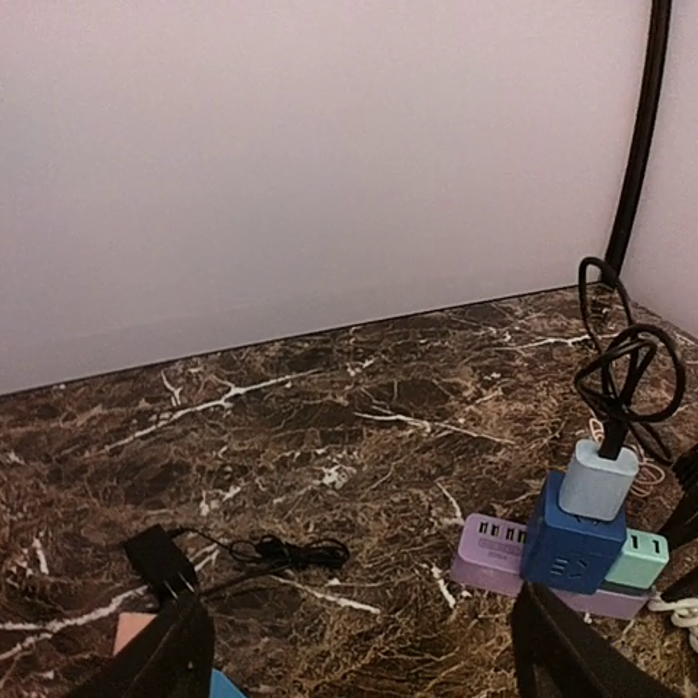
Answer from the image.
Compared with the jaws, the purple strip is off to the right.
The left-right offset of the pale charger with respect to the end effector is 146 millimeters to the right.
The image puts the purple strip at a depth of 341 millimeters.
